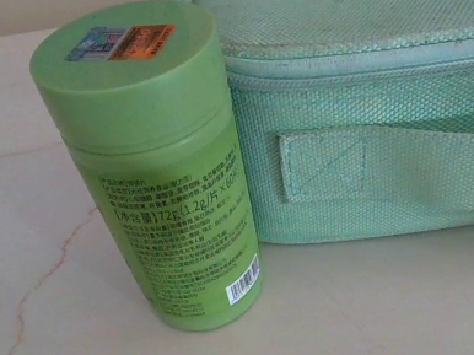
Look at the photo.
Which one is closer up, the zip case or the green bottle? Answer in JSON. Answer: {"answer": "green bottle"}
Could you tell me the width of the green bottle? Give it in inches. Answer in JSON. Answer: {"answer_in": 2}
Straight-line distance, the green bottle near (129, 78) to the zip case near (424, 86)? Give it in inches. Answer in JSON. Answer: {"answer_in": 3}
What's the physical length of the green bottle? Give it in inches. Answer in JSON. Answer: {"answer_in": 4}
